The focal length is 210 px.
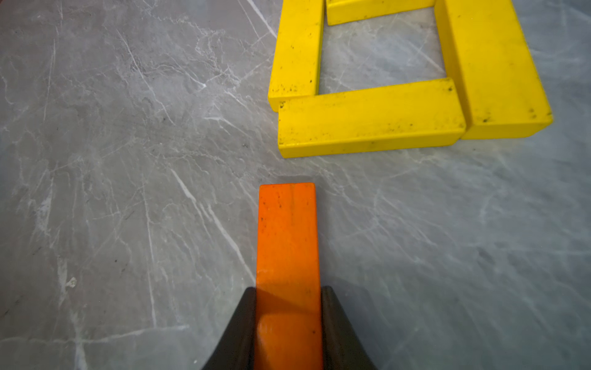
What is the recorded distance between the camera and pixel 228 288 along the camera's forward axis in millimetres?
111

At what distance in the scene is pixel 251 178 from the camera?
0.422 feet

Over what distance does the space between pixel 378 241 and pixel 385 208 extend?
16 mm

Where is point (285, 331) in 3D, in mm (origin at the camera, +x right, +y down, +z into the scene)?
(-2, 58, 85)

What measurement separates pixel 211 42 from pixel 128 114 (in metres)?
0.089

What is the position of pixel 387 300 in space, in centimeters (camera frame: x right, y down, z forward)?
(4.5, 5.1, 9.4)

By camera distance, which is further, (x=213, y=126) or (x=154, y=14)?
(x=154, y=14)

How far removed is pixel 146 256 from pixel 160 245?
0.035ft

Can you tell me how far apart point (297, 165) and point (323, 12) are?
0.335 feet

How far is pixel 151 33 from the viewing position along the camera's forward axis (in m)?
0.200

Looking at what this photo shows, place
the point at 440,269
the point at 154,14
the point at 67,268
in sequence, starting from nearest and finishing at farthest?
the point at 440,269, the point at 67,268, the point at 154,14

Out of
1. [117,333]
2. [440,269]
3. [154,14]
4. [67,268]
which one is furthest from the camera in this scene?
[154,14]

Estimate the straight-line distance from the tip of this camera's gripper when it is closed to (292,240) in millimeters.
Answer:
25

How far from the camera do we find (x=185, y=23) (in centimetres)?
19.3

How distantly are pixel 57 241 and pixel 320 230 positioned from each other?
0.608 feet

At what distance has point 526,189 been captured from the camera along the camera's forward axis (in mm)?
96

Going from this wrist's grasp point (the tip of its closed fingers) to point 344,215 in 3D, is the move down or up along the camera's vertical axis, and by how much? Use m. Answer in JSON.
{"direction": "up", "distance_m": 0.034}

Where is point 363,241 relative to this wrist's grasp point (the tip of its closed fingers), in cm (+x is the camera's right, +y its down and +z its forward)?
(3.7, -2.2, 0.9)

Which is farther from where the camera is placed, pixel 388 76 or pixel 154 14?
pixel 154 14

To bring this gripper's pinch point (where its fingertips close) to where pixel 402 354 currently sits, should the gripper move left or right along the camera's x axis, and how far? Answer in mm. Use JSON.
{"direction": "right", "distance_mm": 47}

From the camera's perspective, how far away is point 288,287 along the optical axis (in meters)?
0.090

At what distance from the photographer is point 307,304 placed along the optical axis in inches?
3.43

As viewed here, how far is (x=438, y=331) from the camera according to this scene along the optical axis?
3.43 inches

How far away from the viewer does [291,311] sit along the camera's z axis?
0.087m

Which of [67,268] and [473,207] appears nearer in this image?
[473,207]

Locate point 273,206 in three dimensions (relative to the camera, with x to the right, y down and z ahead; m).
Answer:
(-0.008, 0.012, 0.103)

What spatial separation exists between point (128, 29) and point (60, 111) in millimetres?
99
